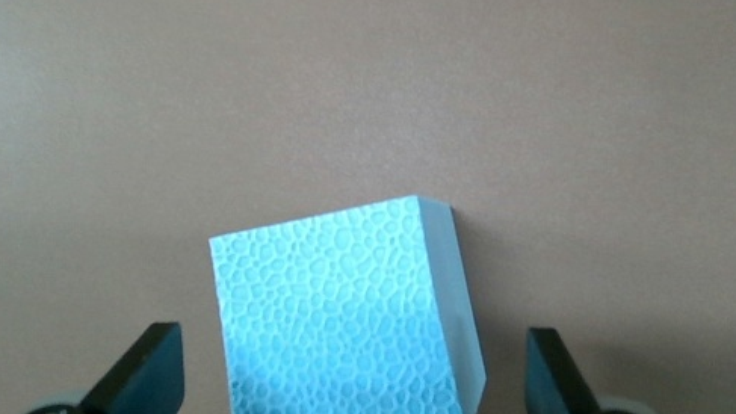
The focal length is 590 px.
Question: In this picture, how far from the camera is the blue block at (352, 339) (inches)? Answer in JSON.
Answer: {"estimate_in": 5.7}

